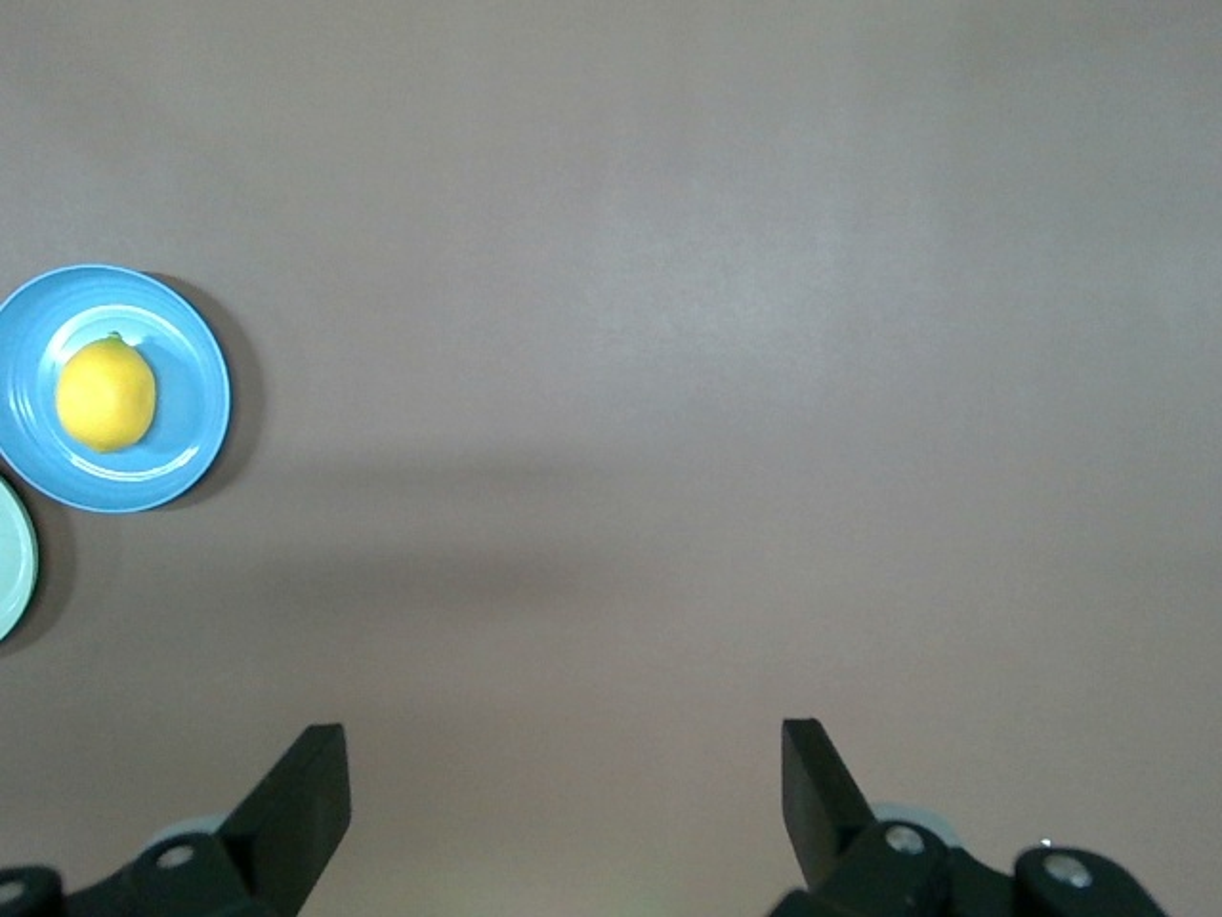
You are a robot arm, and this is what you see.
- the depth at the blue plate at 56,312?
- Its depth is about 0.587m.
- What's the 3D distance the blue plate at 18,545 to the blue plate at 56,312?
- Looks like 0.195m.
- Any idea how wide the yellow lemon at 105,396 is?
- Somewhere near 0.076m.
